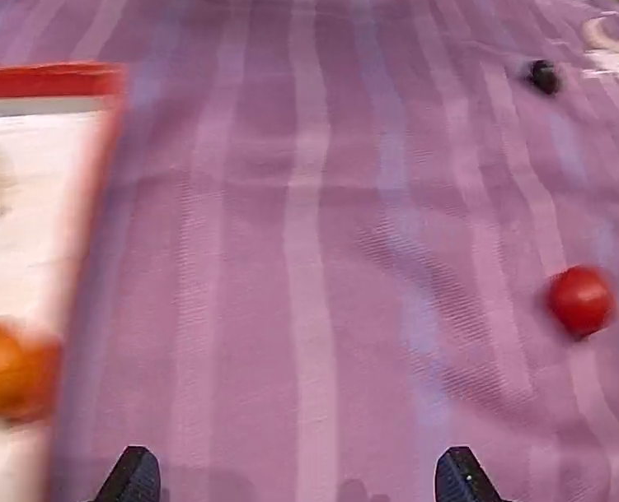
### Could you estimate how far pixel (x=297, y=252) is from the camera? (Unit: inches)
8.2 inches.

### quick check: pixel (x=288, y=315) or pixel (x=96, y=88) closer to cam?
Pixel (x=288, y=315).

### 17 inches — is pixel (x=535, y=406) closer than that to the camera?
Yes.

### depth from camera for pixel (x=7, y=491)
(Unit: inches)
5.4 inches.

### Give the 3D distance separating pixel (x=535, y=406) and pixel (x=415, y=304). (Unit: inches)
2.6 inches.

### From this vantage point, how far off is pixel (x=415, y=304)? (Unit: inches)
8.0 inches.

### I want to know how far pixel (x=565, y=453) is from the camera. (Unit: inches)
6.7 inches.

